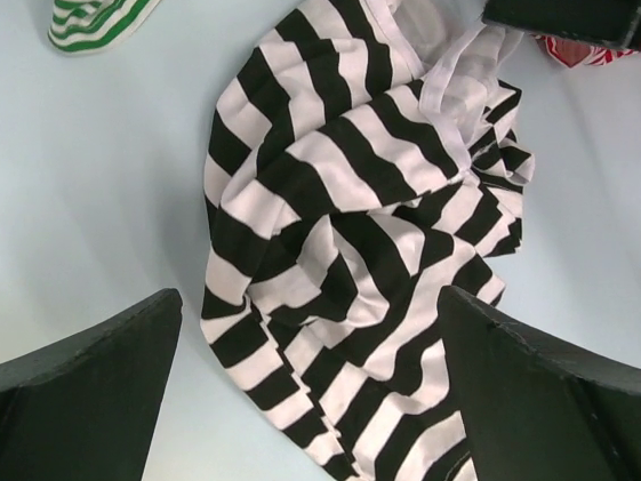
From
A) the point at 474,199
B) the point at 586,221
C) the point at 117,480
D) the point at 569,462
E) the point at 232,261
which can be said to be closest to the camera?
the point at 569,462

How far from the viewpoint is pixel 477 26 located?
282 mm

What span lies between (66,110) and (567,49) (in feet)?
1.188

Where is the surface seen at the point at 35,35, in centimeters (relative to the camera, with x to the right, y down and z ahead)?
(-15.9, -11.4, 24.6)

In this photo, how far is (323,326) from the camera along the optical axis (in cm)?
26.2

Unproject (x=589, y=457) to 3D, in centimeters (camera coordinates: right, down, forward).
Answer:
(4.2, 3.4, 6.9)

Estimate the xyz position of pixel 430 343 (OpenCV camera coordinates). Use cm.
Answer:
(6.8, 6.4, 27.6)

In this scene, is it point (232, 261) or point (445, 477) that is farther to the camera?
point (445, 477)

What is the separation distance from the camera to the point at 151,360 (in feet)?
0.395

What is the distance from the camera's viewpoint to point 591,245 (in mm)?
366

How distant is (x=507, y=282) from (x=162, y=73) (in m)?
0.279

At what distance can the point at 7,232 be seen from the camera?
0.770 ft

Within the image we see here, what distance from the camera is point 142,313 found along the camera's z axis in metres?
0.116

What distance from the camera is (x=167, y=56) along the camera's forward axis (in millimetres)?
268

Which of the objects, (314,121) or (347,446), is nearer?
(314,121)

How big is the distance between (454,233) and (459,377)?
16.5 centimetres

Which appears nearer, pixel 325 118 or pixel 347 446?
pixel 325 118

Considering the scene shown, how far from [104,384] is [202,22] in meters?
0.248

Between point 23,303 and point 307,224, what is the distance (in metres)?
0.160

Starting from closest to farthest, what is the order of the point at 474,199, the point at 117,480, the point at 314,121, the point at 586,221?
1. the point at 117,480
2. the point at 314,121
3. the point at 474,199
4. the point at 586,221

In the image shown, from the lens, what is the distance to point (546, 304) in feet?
1.141

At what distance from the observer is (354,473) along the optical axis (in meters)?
0.281

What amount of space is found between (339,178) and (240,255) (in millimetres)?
58
